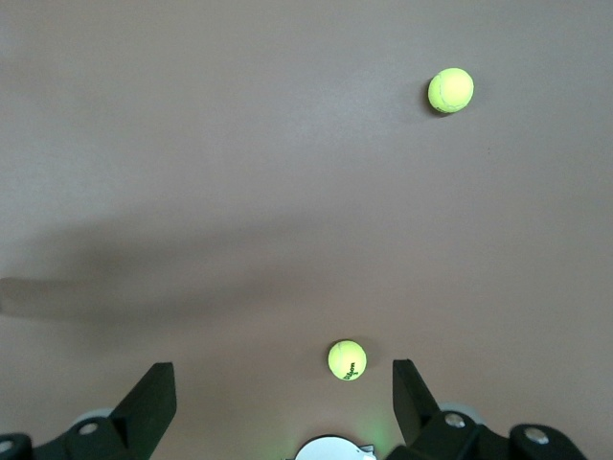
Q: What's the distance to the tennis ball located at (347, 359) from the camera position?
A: Roughly 65 cm from the viewpoint.
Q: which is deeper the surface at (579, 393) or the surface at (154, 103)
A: The surface at (579, 393) is more distant.
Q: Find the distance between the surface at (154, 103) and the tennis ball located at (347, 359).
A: Straight line: 54 cm.
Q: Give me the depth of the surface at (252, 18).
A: It's about 58 cm away.
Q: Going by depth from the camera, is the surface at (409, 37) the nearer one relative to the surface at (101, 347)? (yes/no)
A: yes
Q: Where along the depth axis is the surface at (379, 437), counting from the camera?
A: It's 73 cm away.
